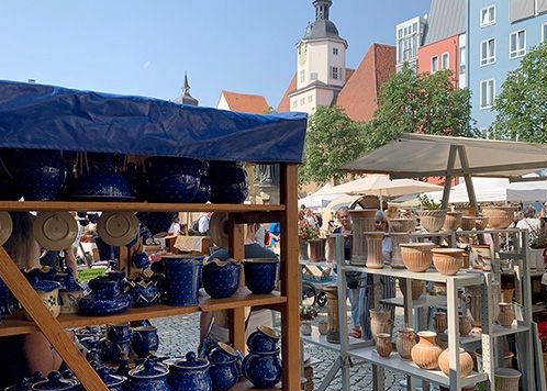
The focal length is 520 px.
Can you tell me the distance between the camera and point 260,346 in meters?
2.61

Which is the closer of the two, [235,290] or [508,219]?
[235,290]

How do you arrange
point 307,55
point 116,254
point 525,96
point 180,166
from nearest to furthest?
point 180,166 < point 116,254 < point 525,96 < point 307,55

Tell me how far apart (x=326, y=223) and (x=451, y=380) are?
10374 millimetres

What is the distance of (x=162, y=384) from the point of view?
7.36ft

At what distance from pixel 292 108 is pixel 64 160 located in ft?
172

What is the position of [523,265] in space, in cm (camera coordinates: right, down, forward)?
(223, 62, 472)

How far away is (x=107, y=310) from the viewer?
214 cm

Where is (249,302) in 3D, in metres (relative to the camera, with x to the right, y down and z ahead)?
(-0.11, 0.51, 2.46)

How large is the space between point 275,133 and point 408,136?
1.81m

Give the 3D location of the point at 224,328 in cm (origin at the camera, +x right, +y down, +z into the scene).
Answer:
(-31, 85, 331)

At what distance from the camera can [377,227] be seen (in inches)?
168

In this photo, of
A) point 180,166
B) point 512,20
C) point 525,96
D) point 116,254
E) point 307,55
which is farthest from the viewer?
point 307,55

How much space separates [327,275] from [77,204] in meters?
7.34

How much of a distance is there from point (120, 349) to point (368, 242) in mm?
2047

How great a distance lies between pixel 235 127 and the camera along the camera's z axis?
90.3 inches

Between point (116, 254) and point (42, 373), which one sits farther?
point (116, 254)

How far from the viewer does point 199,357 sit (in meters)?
2.74

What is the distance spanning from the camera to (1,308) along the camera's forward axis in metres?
2.02

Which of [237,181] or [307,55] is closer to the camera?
[237,181]

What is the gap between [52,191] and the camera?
2.06m

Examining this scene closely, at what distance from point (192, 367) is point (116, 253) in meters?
2.40

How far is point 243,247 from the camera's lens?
313 centimetres
